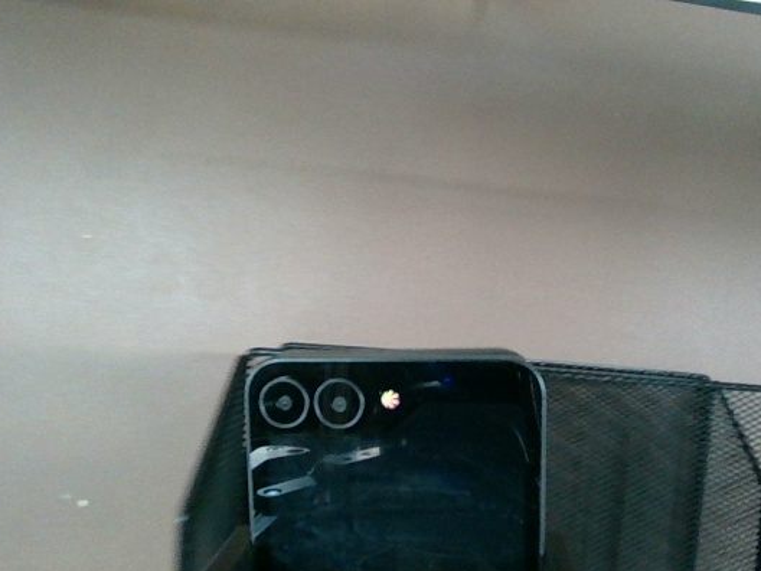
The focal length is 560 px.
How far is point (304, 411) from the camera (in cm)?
13.7
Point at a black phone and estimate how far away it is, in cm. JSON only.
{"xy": [395, 462], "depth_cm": 13.8}
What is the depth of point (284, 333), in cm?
29.7
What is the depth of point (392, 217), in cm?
30.1
